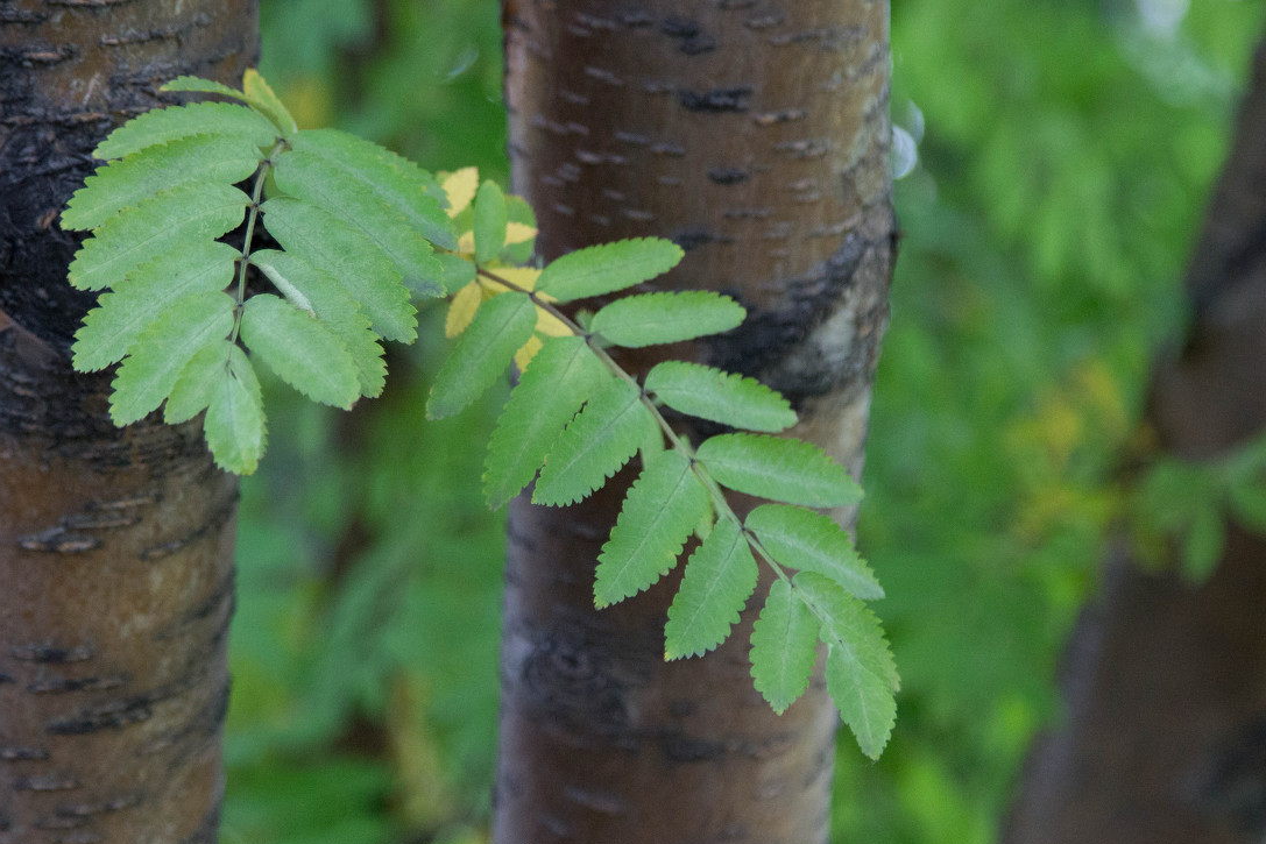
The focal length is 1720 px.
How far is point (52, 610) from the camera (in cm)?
40.2
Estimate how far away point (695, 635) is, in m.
0.36
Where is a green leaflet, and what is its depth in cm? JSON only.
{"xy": [160, 175], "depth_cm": 36.3}
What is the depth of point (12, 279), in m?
0.38
